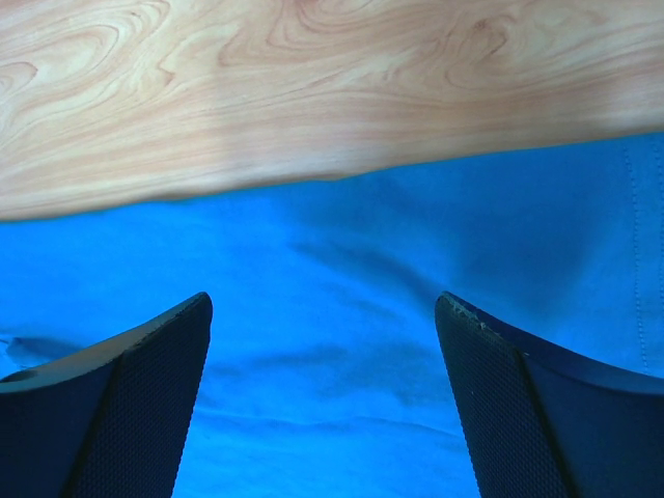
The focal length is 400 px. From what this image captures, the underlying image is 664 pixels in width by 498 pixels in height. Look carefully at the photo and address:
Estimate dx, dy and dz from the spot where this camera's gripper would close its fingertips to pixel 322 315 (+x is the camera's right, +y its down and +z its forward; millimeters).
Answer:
(-1, 12, 39)

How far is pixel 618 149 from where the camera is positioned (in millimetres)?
124

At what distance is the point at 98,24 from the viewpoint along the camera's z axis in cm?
18.4

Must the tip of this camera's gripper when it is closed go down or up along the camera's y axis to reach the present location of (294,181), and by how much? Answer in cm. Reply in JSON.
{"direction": "up", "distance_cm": 4.9}

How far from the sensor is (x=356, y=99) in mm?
151

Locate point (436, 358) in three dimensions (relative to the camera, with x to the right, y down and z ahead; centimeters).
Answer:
(4.7, 4.8, 17.3)

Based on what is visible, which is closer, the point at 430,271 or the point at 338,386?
the point at 430,271

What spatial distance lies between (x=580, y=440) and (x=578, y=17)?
0.12 metres

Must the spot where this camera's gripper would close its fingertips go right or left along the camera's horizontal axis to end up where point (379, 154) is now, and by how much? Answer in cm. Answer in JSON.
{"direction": "right", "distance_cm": 2.1}

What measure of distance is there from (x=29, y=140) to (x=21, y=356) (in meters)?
0.17

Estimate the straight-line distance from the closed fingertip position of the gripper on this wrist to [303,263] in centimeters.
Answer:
3.7

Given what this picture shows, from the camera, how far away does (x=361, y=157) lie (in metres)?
0.16

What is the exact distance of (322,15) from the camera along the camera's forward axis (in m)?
0.15

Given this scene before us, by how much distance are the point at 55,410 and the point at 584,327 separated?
0.16 meters

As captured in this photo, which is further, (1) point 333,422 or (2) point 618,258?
(1) point 333,422

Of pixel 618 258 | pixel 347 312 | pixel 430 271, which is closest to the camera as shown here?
pixel 618 258

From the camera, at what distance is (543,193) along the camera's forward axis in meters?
0.14

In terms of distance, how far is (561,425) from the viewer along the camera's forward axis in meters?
0.07

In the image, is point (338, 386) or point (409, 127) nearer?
point (409, 127)

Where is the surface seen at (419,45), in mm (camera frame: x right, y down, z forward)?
(32, -69, 137)

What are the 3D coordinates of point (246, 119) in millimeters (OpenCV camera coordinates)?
(-35, -54, 172)

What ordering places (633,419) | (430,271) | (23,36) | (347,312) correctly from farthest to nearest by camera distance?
(23,36), (347,312), (430,271), (633,419)

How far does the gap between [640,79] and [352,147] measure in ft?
0.30

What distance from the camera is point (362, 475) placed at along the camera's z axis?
0.21m

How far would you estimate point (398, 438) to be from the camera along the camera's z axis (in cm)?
19.5

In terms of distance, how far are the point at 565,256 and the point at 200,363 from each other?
13.1cm
